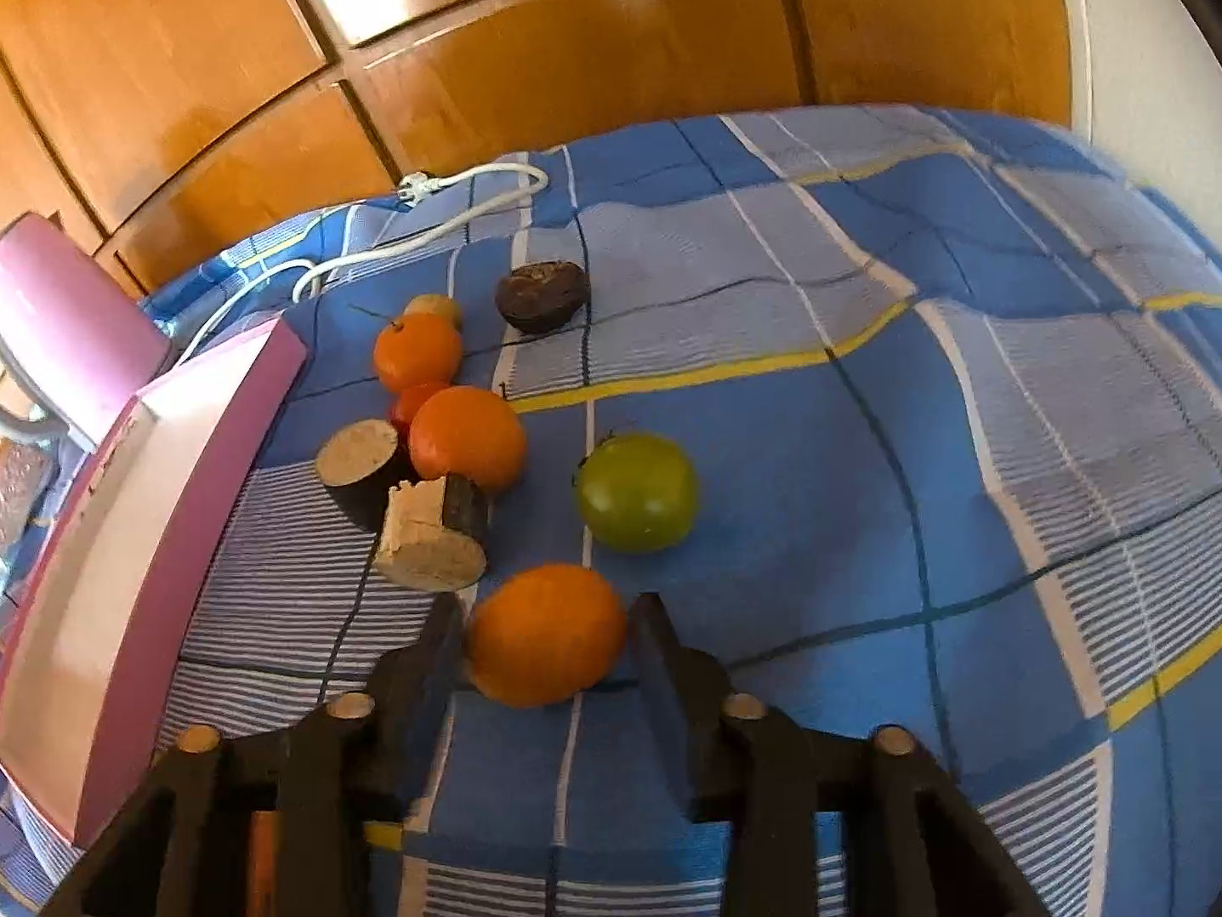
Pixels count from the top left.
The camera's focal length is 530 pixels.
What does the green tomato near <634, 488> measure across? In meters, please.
approximately 0.032 m
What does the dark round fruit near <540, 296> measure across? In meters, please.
approximately 0.043 m
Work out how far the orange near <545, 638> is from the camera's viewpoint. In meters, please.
approximately 0.105 m
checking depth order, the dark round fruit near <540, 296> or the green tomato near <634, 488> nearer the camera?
the green tomato
